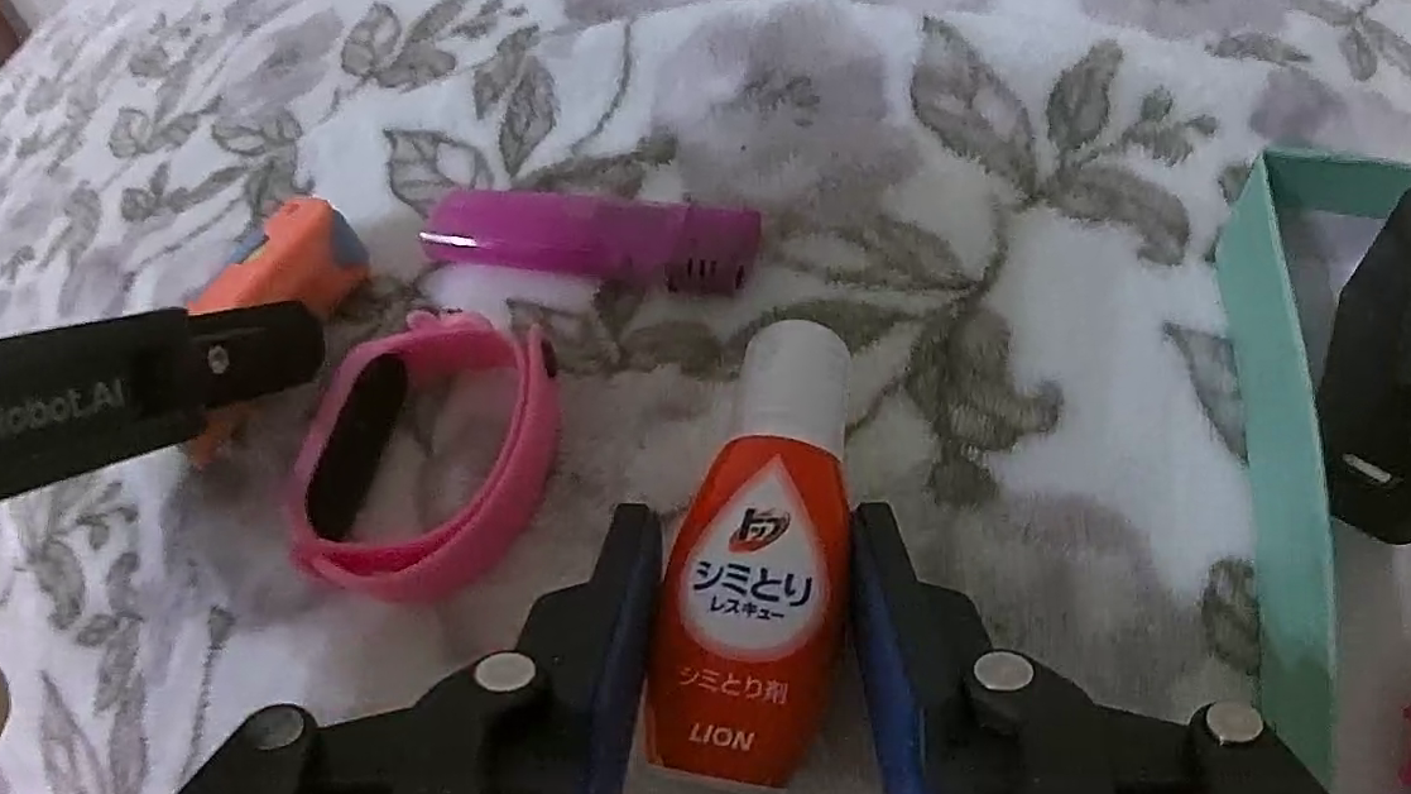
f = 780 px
the magenta tube width estimate: 1.9 centimetres
Euclidean the pink wristband seen at (427, 444)–the orange stain-remover bottle seen at (749, 570): 8.4 centimetres
the teal-rimmed box seen at (1286, 393) to the toy block seen at (294, 248) straight line: 20.0 centimetres
